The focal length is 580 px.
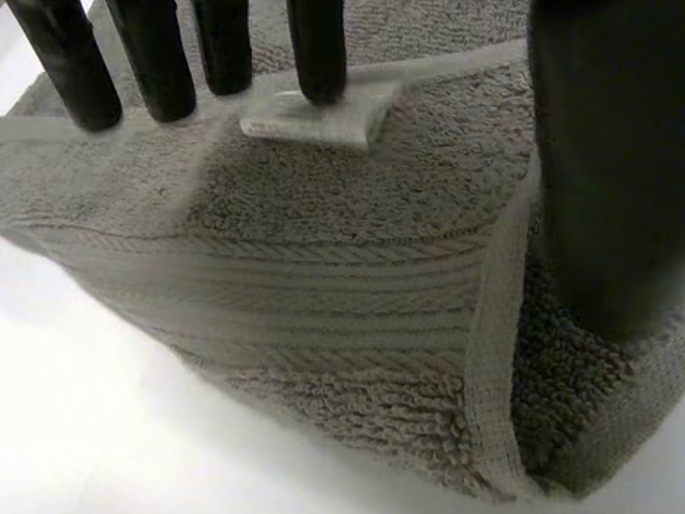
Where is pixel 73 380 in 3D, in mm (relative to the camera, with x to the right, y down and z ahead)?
(-101, 46, 213)

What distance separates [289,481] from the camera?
0.15m

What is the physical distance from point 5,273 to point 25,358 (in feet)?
0.22

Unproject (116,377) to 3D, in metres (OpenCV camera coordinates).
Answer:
(-0.080, 0.043, 0.202)

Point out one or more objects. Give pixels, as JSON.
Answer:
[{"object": "small white label", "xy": [311, 120]}]

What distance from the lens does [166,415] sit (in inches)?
7.25

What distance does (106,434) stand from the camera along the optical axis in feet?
0.63

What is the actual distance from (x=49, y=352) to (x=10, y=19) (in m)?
0.49

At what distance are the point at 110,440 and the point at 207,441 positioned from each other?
42 mm

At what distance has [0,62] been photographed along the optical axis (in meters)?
0.50

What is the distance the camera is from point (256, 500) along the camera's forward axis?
15.6cm

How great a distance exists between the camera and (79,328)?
22.5 centimetres

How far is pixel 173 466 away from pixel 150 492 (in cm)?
1.1

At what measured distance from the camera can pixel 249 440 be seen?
16.5cm

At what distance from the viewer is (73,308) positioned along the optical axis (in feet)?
0.77
